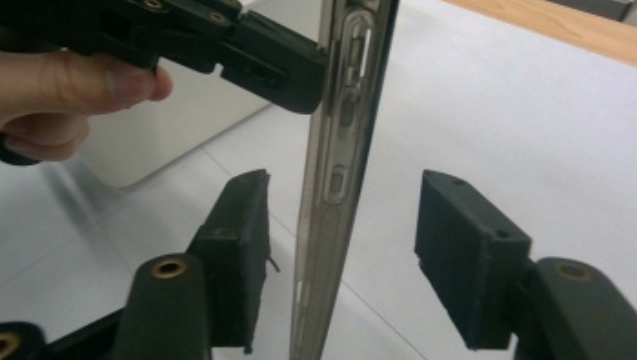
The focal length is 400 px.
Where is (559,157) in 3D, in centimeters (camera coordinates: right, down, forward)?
(16.6, -1.6, 27.5)

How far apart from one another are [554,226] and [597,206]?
0.110 ft

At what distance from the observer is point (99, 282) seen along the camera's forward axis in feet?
0.803

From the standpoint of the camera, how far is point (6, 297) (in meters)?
0.243

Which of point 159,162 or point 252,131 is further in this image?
point 252,131

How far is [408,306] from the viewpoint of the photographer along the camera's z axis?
0.717 ft

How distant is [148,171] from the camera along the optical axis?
0.290 metres

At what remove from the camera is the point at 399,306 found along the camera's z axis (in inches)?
8.63

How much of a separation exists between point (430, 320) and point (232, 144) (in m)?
0.192

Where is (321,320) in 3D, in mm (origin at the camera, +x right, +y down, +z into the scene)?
(1, 50, 139)

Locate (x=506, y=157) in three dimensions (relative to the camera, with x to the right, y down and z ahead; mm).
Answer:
(131, -16, 279)

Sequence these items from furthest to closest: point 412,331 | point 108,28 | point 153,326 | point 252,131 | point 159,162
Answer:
1. point 252,131
2. point 159,162
3. point 412,331
4. point 108,28
5. point 153,326

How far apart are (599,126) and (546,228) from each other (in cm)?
10.6

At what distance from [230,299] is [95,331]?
2.3cm

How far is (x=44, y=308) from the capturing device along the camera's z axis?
237 mm

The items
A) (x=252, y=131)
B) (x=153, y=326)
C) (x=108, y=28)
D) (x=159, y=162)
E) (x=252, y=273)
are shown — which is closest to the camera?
(x=153, y=326)

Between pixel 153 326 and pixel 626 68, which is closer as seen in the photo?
pixel 153 326

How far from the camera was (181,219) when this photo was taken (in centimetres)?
27.0

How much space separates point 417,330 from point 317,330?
3.62 inches

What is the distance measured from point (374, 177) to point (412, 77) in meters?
0.117

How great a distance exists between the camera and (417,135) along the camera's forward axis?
0.301 m

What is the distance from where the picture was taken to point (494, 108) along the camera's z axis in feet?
1.023
